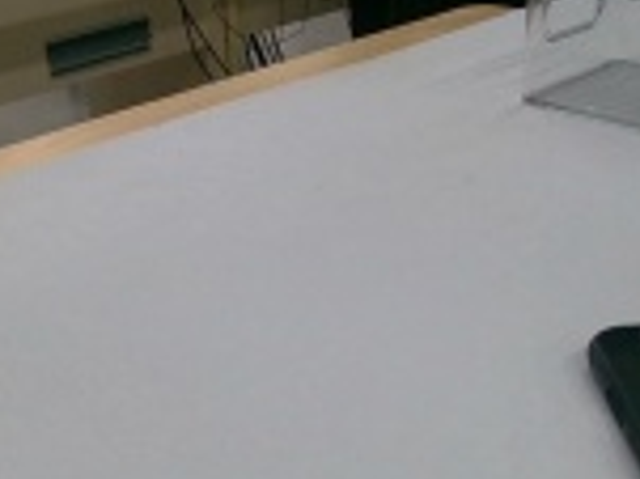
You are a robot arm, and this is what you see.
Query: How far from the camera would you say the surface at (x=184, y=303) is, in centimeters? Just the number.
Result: 34.4
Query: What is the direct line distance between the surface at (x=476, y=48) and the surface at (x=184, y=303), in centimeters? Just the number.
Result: 36.0
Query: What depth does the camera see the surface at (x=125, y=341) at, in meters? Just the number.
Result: 0.320
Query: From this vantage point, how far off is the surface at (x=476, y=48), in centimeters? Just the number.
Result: 63.3
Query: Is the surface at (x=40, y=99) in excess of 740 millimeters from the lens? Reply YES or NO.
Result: YES
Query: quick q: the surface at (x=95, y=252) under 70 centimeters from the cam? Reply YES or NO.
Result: YES
